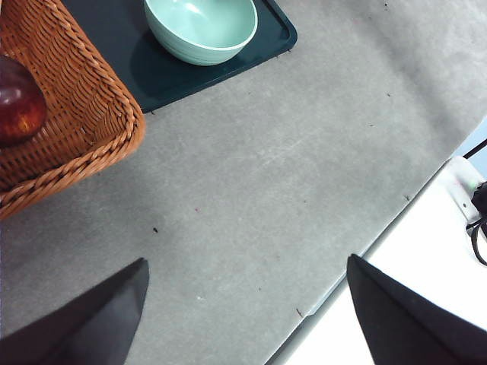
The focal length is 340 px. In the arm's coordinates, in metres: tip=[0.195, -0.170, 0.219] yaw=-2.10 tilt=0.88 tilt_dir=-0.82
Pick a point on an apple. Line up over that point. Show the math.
Apple: at (23, 103)
Spot straight below the gripper: (172, 320)
Gap right in the image: about -0.130 m
Gap up in the image: about 0.135 m
Image right, in the arm's axes = (cos(yaw), sin(yaw)) = (cos(-2.10), sin(-2.10)) = (-0.505, -0.863)
Image up, in the arm's axes = (-sin(yaw), cos(yaw)) = (0.863, -0.505)
Move = gap right * image right + gap up * image up = -0.130 * (-0.505, -0.863) + 0.135 * (0.863, -0.505) = (0.182, 0.044) m
New position = tip + move = (0.195, -0.170) + (0.182, 0.044) = (0.377, -0.126) m
Length of the move = sqrt(0.182^2 + 0.044^2) = 0.187 m
Lined up before the move (within 0.02 m)? 0.187 >= 0.02, so no
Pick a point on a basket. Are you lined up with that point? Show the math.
Basket: at (95, 125)
Spot straight below the gripper: (172, 320)
Gap right in the image: about -0.087 m
Gap up in the image: about 0.152 m
Image right, in the arm's axes = (cos(yaw), sin(yaw)) = (cos(-2.10), sin(-2.10)) = (-0.505, -0.863)
Image up, in the arm's axes = (-sin(yaw), cos(yaw)) = (0.863, -0.505)
Move = gap right * image right + gap up * image up = -0.087 * (-0.505, -0.863) + 0.152 * (0.863, -0.505) = (0.175, -0.002) m
New position = tip + move = (0.195, -0.170) + (0.175, -0.002) = (0.370, -0.172) m
Length of the move = sqrt(0.175^2 + (-0.002)^2) = 0.175 m
Lined up (within 0.02 m)? 0.175 >= 0.02, so no
